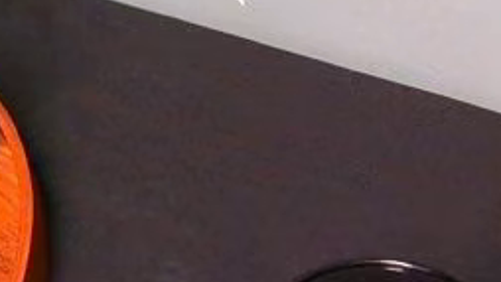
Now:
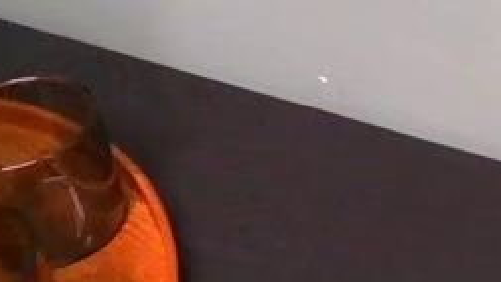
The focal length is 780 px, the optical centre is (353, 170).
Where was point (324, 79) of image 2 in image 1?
[240, 0]
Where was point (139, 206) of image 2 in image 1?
[0, 149]
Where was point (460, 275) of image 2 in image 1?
[390, 234]
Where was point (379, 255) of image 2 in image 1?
[293, 210]
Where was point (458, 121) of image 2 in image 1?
[396, 49]
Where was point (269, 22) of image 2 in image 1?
out of view
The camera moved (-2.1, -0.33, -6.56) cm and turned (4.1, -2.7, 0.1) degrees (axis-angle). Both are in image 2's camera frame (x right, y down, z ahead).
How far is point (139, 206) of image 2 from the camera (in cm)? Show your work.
In image 1: (0, 149)
Lens distortion: small
With the camera's turn undone = (0, 149) rotated by (-4.1, 2.7, -0.1) degrees = (43, 205)
Parallax in x = 43 − 139 = -96 px
Pixels from centre = 43 − 353 = -310 px
Depth = (focal length × move right − pixels from centre × move ahead) ÷ parallax = (780 × (-2.1) − (-310) × (-6.56)) ÷ (-96) = (-1638 − 2033.6) ÷ (-96) = -3671.6 ÷ (-96) = 38.2 cm
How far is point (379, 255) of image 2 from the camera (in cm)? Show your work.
In image 1: (293, 210)
Lens distortion: small
With the camera's turn undone = (293, 210) rotated by (-4.1, 2.7, -0.1) degrees = (330, 266)
Parallax in x = 330 − 379 = -49 px
Pixels from centre = 330 − 353 = -23 px
Depth = (focal length × move right − pixels from centre × move ahead) ÷ parallax = (780 × (-2.1) − (-23) × (-6.56)) ÷ (-49) = (-1638 − 150.88) ÷ (-49) = -1788.88 ÷ (-49) = 36.5 cm
